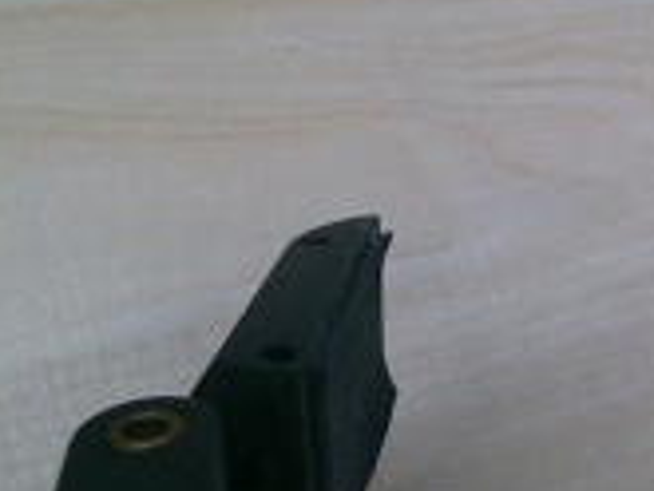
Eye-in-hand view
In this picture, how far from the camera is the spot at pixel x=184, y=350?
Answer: 0.130 m
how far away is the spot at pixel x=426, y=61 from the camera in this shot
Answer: 0.158 m
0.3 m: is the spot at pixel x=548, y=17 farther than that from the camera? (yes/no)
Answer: no
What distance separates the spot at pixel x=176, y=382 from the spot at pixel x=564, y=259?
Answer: 0.063 m
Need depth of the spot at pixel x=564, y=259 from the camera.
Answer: 0.137 m
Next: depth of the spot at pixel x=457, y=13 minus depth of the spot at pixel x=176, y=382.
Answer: 0.036 m
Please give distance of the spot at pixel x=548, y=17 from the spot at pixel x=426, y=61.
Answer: 0.027 m
